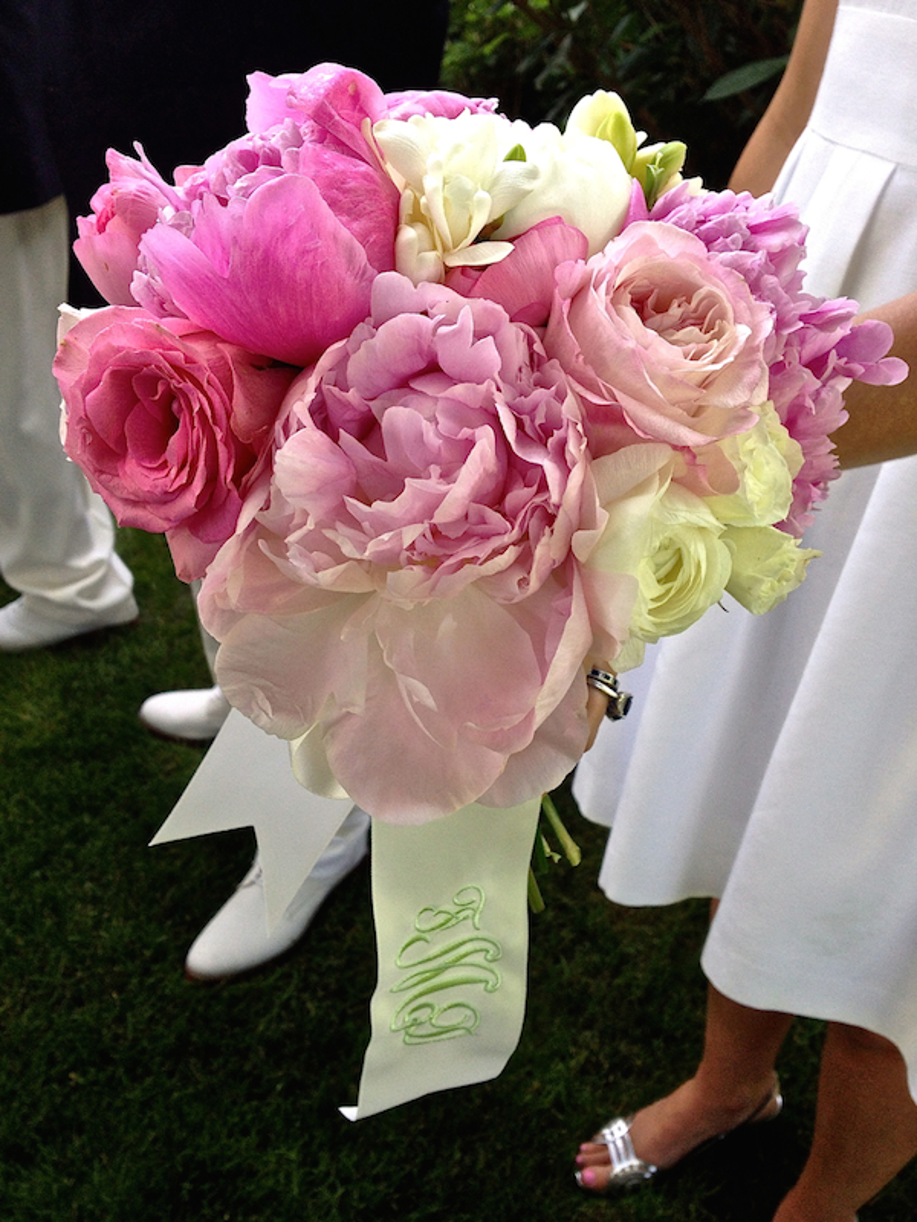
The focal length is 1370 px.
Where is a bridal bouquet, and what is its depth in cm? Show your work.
Position in the image: (453, 416)
Edge pixels: (63, 355), (827, 477)
Apparent span = sqrt((827 - 63)^2 + (477 - 355)^2) = 774 px
Actual span: about 26.8 cm
Depth = focal length * actual span / apparent span = 1370 * 26.8 / 774 = 47.4 cm
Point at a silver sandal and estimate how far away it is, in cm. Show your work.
Position in the image: (647, 1170)
Edge pixels: (575, 1175), (781, 1105)
Apparent span = sqrt((781 - 575)^2 + (1175 - 1105)^2) = 218 px
Actual span: about 16.9 cm
Depth = focal length * actual span / apparent span = 1370 * 16.9 / 218 = 106.2 cm
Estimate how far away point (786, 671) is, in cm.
92.5
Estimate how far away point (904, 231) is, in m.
0.768
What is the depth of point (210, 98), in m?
1.057
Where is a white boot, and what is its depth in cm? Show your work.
Position in the image: (249, 911)
Edge pixels: (188, 978), (369, 828)
Apparent span = sqrt((369 - 188)^2 + (978 - 828)^2) = 235 px
Actual span: about 20.9 cm
Depth = focal length * actual span / apparent span = 1370 * 20.9 / 235 = 121.8 cm
